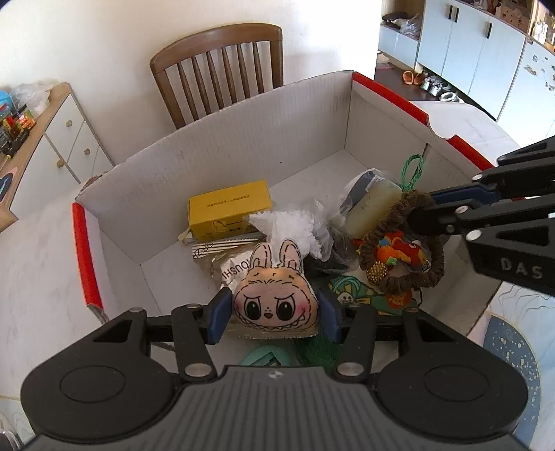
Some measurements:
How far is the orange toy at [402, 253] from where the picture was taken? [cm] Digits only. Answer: 16.7
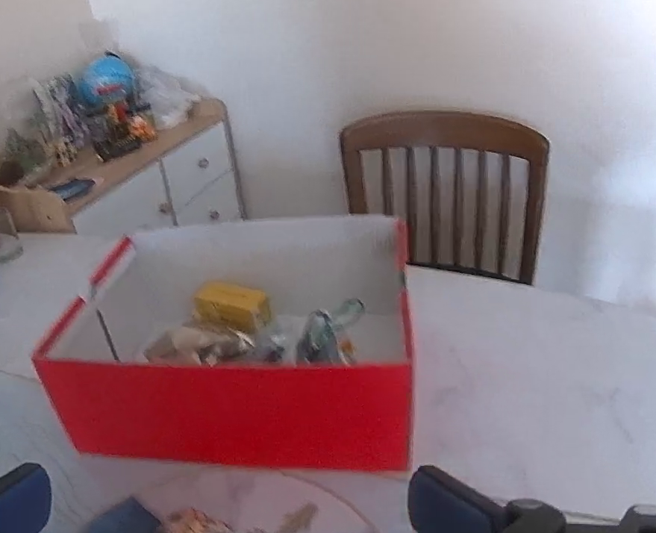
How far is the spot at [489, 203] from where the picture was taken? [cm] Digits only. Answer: 120.2
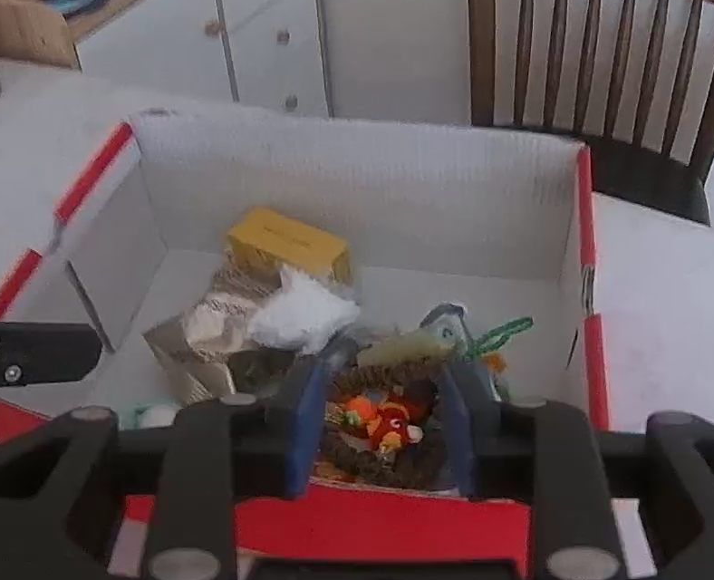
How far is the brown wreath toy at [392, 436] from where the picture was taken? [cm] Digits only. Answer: 28.9
